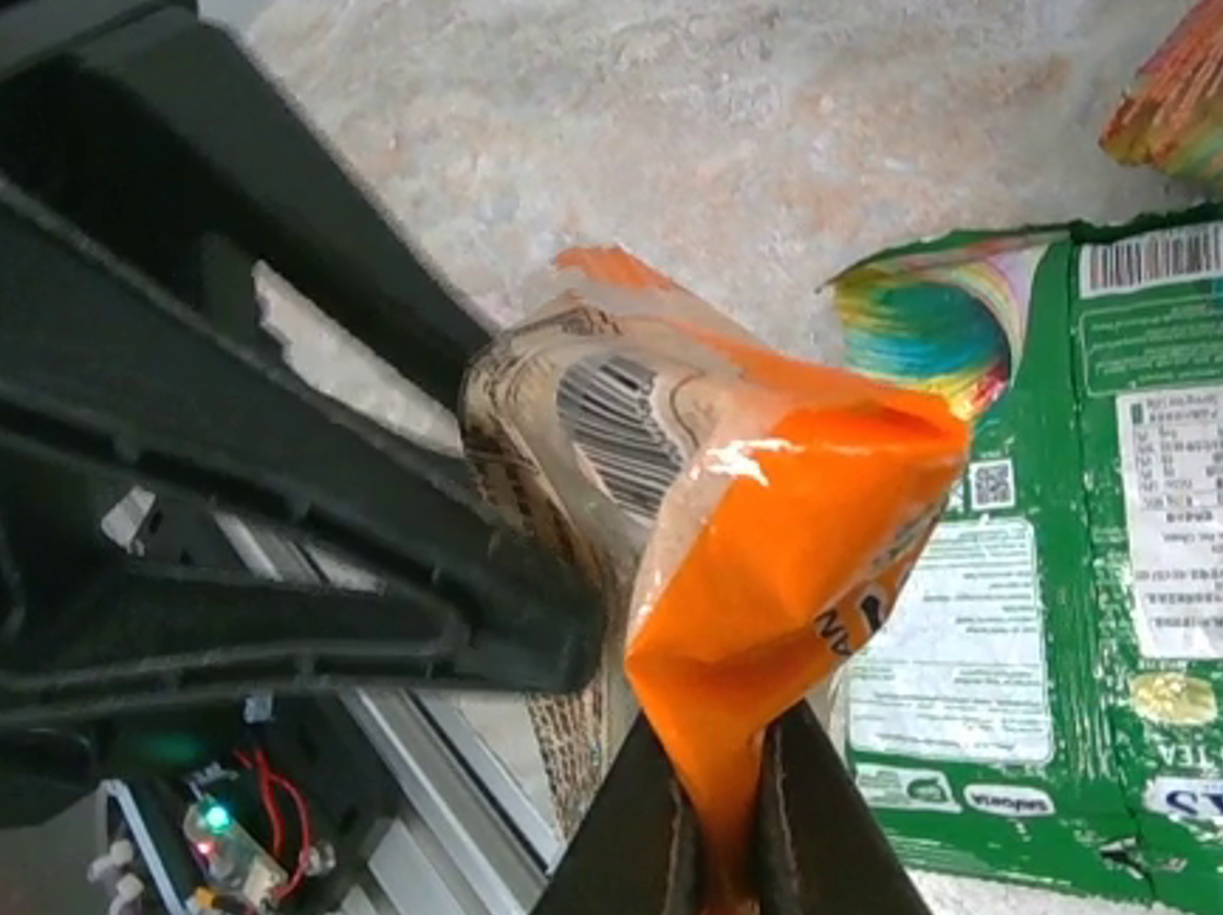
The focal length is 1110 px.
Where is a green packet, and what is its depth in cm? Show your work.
Location: (1122, 696)
Opposite edges: (1065, 224), (1157, 902)
Size in the image = sqrt((1157 - 1065)**2 + (902 - 224)**2) = 684 px
True size ~ 16.2 cm
Distance = focal length * true size / size in the image = 1110 * 16.2 / 684 = 26.3 cm
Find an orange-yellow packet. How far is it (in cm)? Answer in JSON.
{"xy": [744, 492], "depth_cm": 7.9}
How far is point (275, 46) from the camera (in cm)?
55.1
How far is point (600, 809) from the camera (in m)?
0.071
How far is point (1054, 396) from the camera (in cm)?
26.8
